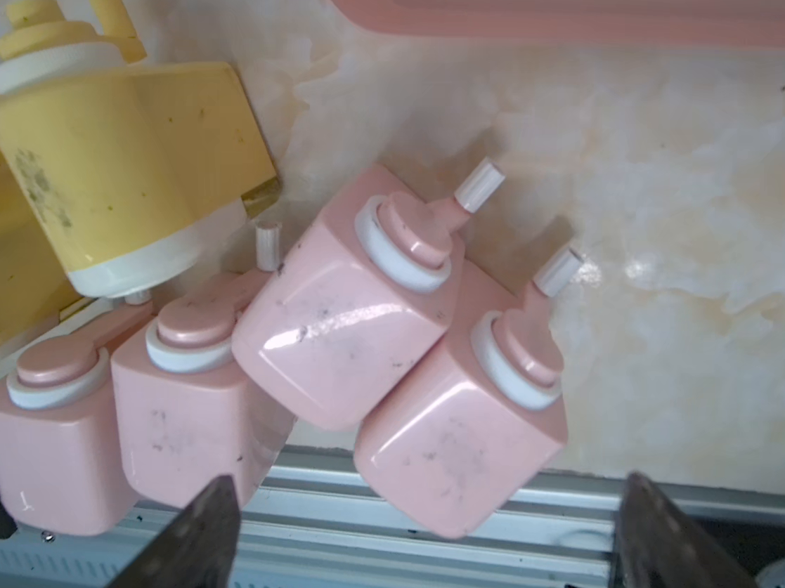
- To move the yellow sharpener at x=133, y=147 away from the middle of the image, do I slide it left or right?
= left
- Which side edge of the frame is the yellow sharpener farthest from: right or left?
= right
